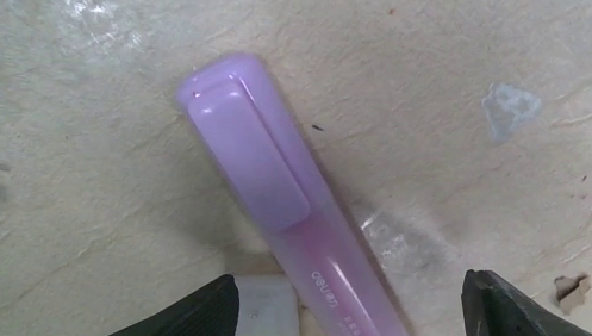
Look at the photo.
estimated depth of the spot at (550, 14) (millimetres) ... 129
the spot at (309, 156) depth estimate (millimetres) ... 140
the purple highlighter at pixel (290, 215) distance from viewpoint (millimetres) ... 140
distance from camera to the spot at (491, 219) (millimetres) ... 152
